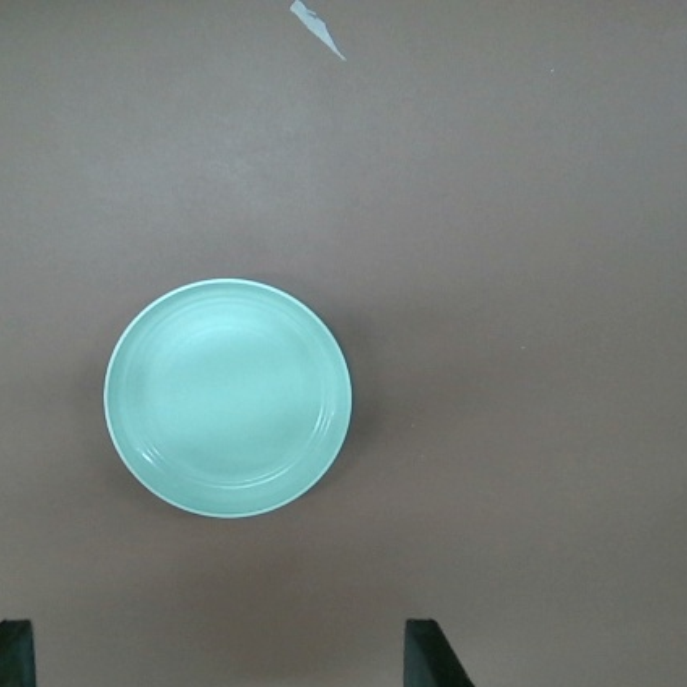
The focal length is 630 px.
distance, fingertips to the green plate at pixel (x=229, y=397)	366mm
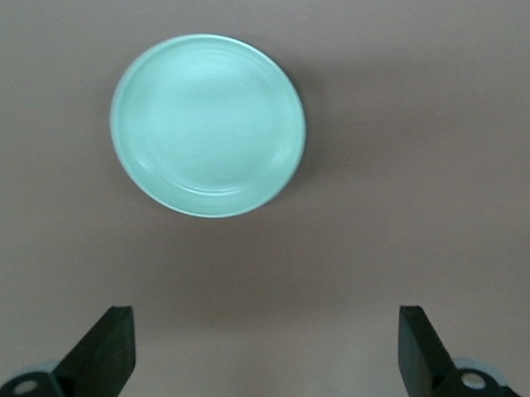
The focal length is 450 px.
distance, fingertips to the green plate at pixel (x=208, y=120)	345mm
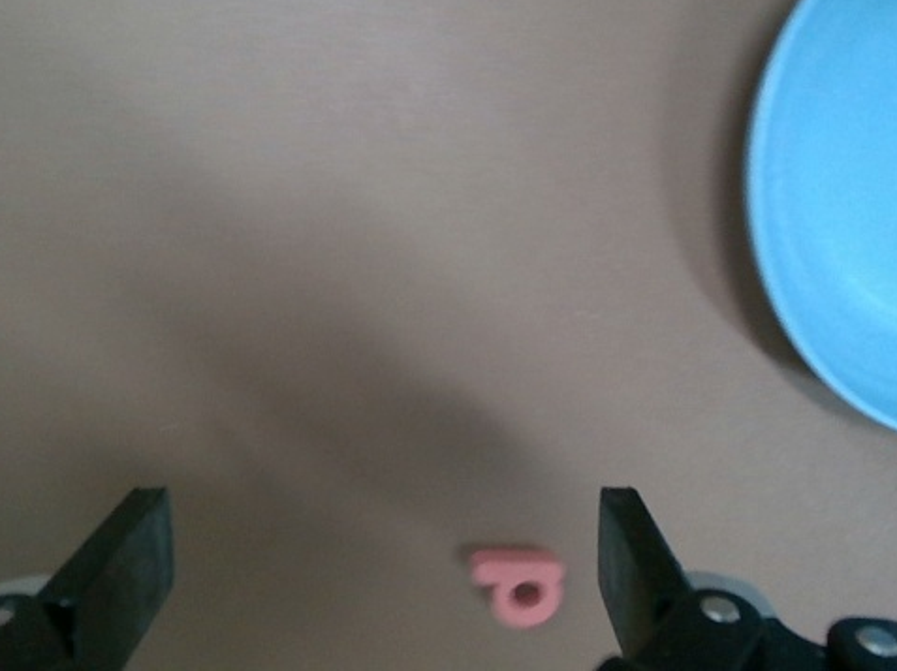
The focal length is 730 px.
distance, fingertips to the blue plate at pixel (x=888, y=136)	227mm
